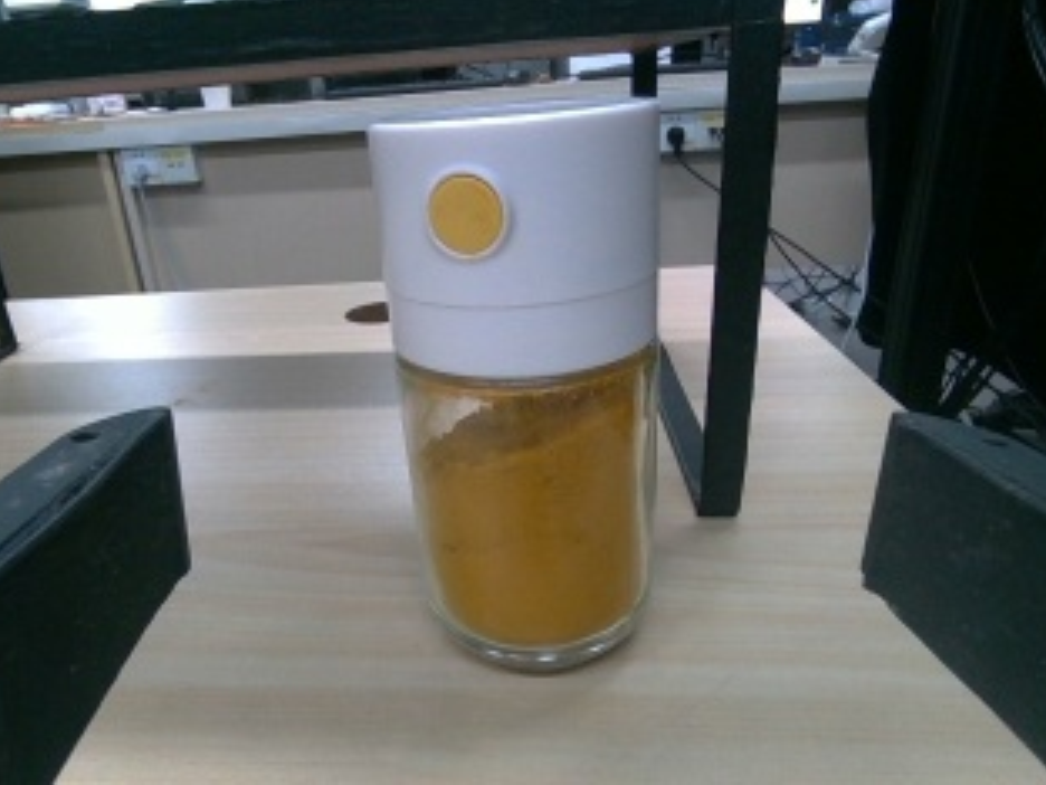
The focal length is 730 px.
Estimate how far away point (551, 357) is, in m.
0.14
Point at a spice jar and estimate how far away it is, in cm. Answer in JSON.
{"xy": [514, 189], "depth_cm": 12.2}
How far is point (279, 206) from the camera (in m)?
1.53
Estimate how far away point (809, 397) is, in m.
0.30
